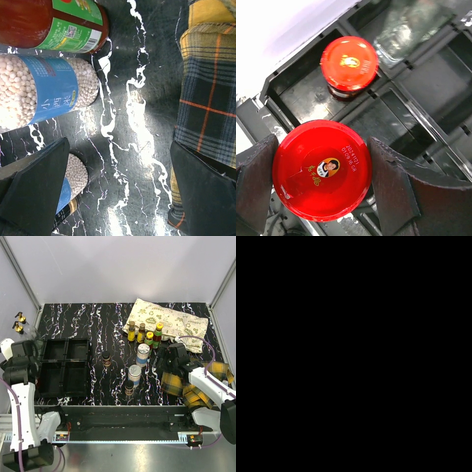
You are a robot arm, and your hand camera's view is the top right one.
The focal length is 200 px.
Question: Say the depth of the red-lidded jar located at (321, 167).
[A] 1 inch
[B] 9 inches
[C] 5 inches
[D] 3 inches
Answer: C

